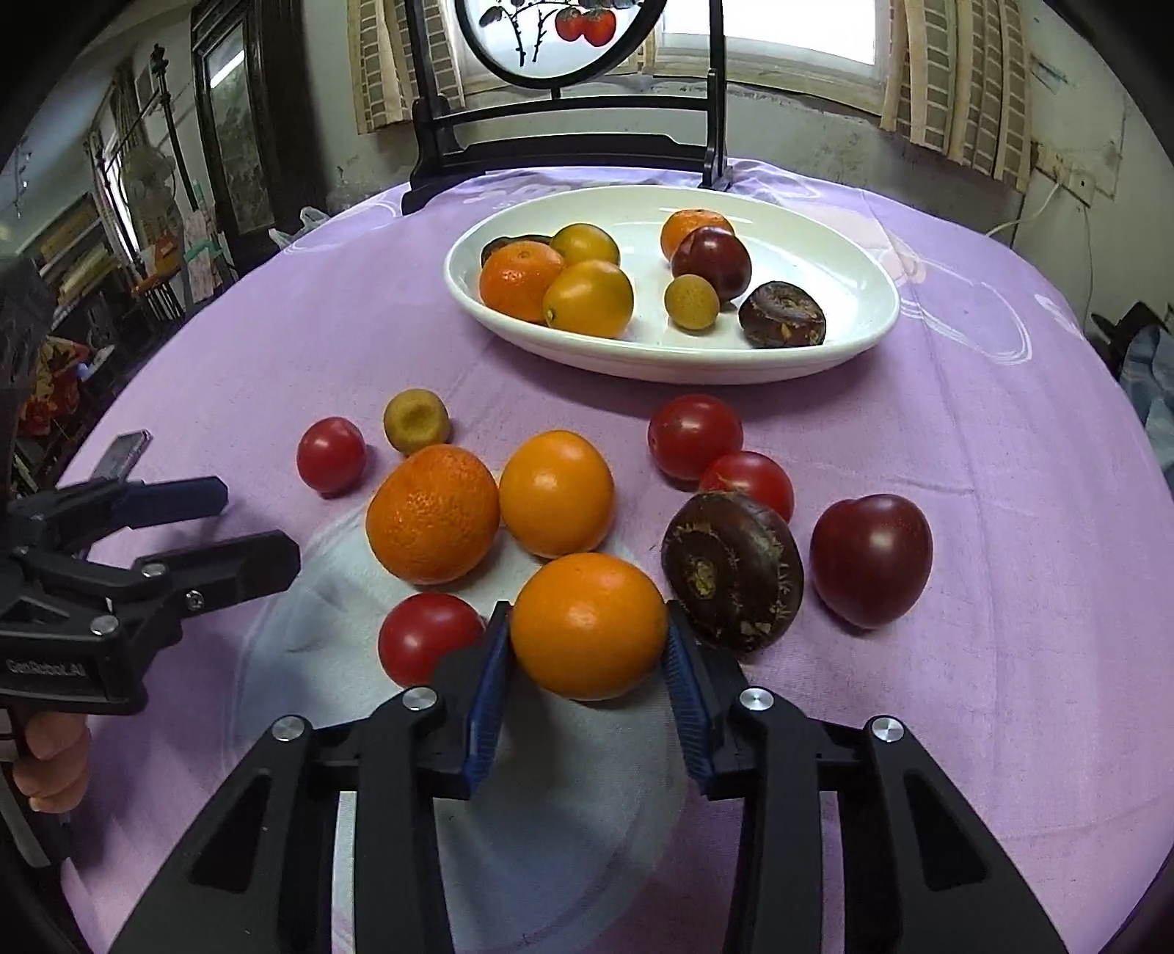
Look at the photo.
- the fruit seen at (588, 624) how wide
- 3.7 cm
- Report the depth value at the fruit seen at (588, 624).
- 9.6 cm
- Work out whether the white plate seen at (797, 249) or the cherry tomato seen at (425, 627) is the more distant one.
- the white plate
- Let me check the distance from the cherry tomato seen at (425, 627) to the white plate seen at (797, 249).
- 31.4 cm
